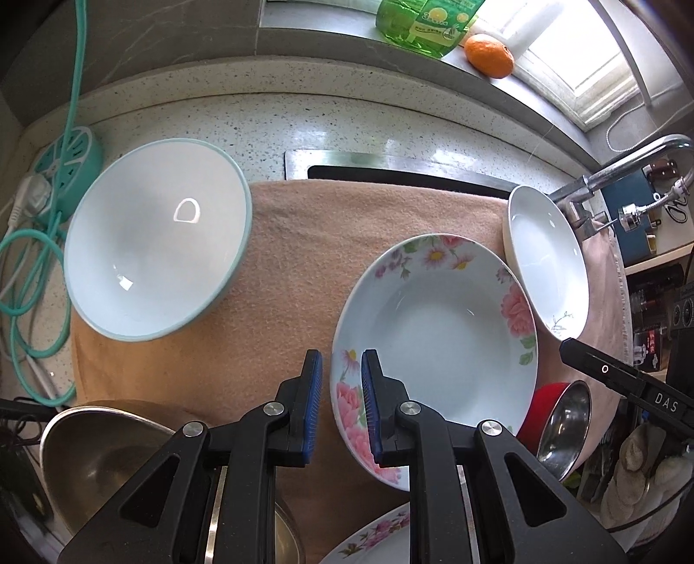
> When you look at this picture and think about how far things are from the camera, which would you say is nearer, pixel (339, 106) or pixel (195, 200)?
pixel (195, 200)
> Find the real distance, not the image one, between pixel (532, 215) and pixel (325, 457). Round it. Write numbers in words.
thirty-three centimetres
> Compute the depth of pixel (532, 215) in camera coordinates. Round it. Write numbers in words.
twenty-six centimetres
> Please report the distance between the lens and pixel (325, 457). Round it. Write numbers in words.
fifteen centimetres
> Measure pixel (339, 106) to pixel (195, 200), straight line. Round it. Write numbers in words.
twenty-two centimetres
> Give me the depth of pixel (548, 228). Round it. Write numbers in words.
twenty-six centimetres
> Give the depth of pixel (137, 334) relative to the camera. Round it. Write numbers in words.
nine centimetres
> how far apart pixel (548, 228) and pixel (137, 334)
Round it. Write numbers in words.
forty-one centimetres
